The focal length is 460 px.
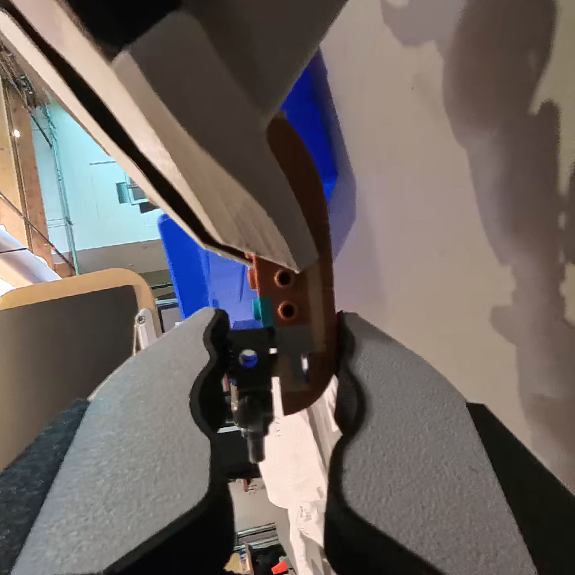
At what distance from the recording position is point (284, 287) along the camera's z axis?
0.115 metres

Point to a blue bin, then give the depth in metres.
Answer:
[200,277], 0.337 metres

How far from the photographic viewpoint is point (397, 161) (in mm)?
198

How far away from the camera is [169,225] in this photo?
0.276 m

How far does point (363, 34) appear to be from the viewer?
0.215 m

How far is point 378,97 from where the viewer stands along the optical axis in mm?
208

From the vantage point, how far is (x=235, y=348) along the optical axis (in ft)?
0.380

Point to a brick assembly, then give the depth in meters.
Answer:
[286, 313], 0.118 meters

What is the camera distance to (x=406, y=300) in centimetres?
20.3
